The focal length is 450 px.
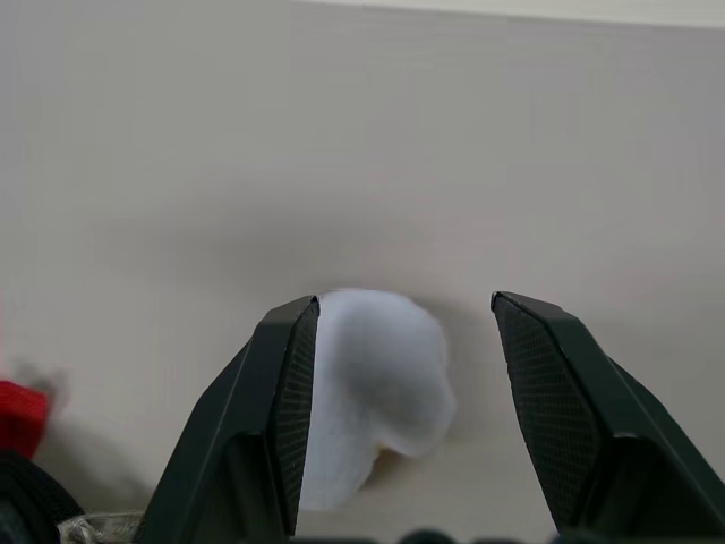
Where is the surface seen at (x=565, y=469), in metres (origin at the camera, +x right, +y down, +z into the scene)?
(0.033, 0.030, 0.068)

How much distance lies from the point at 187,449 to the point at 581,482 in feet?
0.186

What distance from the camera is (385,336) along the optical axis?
0.121 metres

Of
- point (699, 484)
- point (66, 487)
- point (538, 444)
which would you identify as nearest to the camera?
point (699, 484)

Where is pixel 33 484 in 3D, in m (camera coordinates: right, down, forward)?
(-0.095, 0.063, 0.131)

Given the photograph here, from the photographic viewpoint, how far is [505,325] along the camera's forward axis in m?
0.097

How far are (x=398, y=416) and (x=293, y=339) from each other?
0.170 feet

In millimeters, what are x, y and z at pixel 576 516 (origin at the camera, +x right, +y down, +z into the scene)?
(34, 37, 67)

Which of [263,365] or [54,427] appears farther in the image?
[54,427]

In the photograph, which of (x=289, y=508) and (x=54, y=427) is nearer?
(x=289, y=508)

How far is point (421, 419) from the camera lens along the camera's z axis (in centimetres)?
11.4

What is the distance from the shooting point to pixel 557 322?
77mm

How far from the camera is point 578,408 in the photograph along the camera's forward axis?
0.211ft

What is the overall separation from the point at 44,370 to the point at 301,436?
0.148 m

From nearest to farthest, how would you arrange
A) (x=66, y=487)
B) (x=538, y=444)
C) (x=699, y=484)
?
(x=699, y=484) < (x=538, y=444) < (x=66, y=487)

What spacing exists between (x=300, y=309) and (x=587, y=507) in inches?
2.21

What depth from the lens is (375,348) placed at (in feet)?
0.390

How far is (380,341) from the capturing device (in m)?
0.120

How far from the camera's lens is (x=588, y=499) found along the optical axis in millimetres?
65

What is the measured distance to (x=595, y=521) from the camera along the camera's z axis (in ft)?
0.217

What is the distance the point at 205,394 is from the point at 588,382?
2.24 inches

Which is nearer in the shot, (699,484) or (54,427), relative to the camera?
(699,484)

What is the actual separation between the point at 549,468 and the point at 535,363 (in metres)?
0.018
